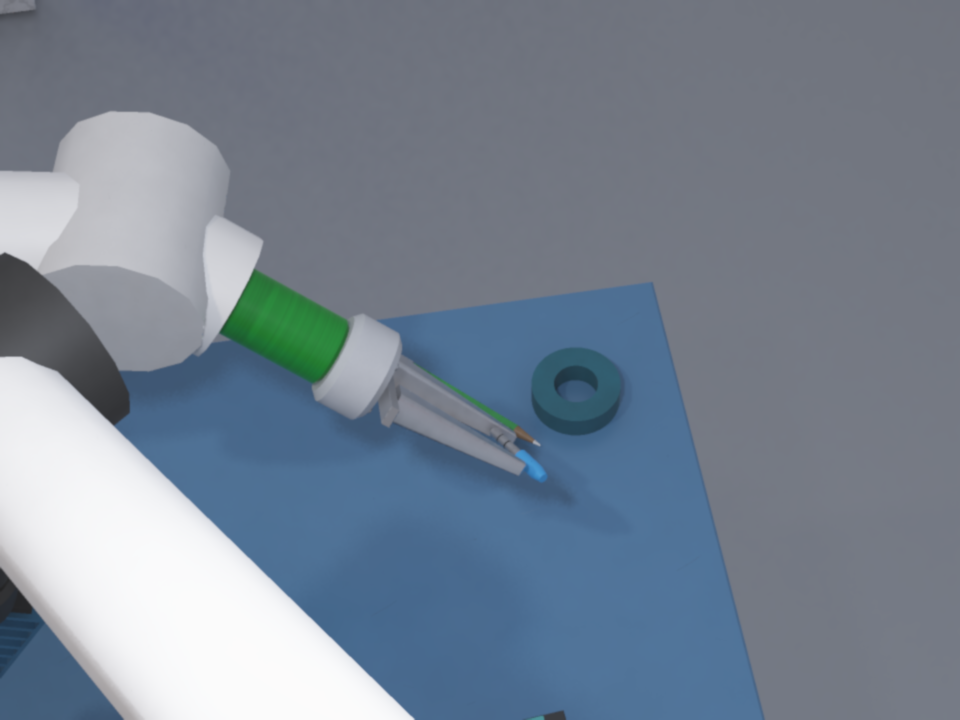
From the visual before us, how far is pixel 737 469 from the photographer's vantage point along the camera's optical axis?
247.2 centimetres

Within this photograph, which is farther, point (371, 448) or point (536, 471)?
point (371, 448)

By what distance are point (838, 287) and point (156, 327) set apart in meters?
1.585

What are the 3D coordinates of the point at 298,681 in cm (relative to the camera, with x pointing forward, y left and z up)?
(69.0, 6.3, -11.1)

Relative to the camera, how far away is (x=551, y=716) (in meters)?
1.233

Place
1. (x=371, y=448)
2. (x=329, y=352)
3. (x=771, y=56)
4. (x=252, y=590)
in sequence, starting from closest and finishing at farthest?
1. (x=252, y=590)
2. (x=329, y=352)
3. (x=371, y=448)
4. (x=771, y=56)

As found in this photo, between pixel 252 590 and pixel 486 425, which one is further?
pixel 486 425

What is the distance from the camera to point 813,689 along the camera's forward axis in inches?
90.54

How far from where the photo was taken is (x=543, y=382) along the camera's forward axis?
56.80 inches

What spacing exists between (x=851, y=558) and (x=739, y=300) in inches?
15.82

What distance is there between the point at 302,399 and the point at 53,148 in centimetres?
145.4

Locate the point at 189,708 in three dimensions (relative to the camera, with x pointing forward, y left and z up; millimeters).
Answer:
(703, 102, -123)

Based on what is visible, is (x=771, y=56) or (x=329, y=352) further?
(x=771, y=56)

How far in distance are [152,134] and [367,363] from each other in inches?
7.50

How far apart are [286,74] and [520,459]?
170.2cm

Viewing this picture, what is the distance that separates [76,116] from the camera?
2.833m

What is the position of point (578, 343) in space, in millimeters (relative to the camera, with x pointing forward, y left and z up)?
(1485, -73, 12)

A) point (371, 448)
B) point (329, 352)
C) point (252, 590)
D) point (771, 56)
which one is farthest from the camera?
point (771, 56)

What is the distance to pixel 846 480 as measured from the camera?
245.9cm

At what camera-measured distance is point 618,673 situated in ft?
4.364

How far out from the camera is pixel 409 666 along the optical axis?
1.337 m

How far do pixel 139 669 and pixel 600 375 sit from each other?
75.1 cm

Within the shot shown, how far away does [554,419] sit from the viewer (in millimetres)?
1429
